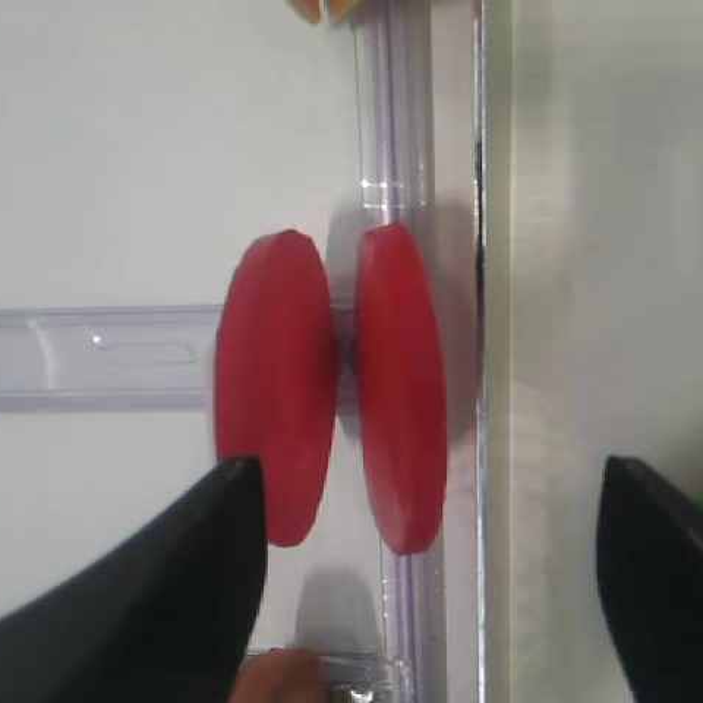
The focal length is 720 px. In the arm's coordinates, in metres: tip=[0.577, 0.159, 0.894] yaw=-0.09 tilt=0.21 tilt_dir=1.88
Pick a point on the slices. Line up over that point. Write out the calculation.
Slices: at (402, 384)
Where the gripper would land: (440, 425)
Offset right in the picture ≈ -0.008 m
Offset up in the picture ≈ 0.008 m
Picture right, in the arm's axes = (cos(yaw), sin(yaw)) = (cos(-0.09), sin(-0.09)) = (0.996, -0.090)
Picture up, in the arm's axes = (-sin(yaw), cos(yaw)) = (0.090, 0.996)
Move = offset right × picture right + offset up × picture up = -0.008 × (0.996, -0.090) + 0.008 × (0.090, 0.996) = (-0.007, 0.009) m
Target = tip + move = (0.577, 0.159) + (-0.007, 0.009) = (0.570, 0.168) m
Distance to move = √((-0.007)² + 0.009²) = 0.011 m
Lined up before the move (within 0.02 m)? 0.011 < 0.02, so yes
